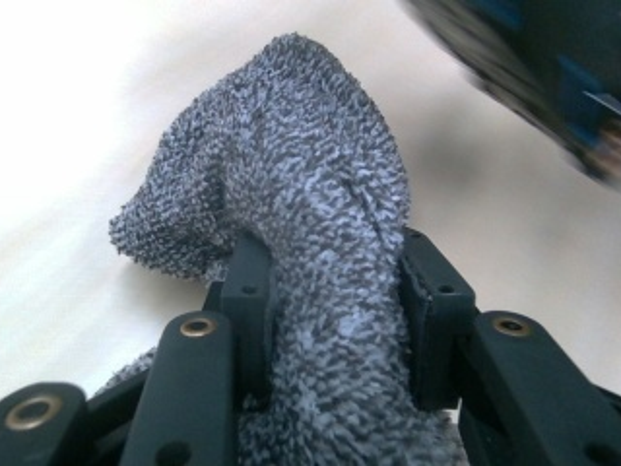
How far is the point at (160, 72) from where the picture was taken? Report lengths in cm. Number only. 19.6
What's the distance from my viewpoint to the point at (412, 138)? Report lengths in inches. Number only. 8.0
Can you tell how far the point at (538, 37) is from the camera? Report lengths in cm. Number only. 8.6
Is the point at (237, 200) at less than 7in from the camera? yes
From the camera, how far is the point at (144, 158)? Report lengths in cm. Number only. 16.9
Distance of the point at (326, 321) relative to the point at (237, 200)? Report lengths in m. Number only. 0.036
